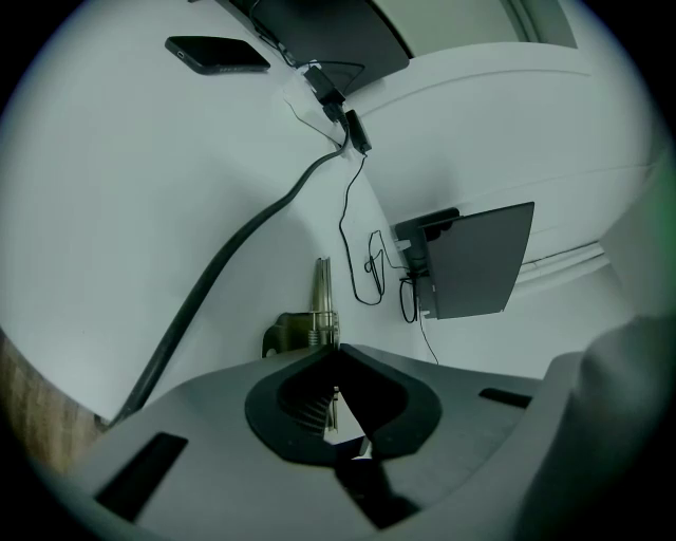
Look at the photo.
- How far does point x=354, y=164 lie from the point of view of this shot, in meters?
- ~0.393 meters
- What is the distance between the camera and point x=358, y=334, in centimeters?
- ~21.2 centimeters
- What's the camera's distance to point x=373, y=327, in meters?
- ~0.260 meters
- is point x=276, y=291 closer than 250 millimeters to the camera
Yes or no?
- Yes
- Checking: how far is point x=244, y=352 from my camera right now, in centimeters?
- ~8.5 centimeters
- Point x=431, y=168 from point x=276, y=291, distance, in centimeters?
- ~63.1 centimeters
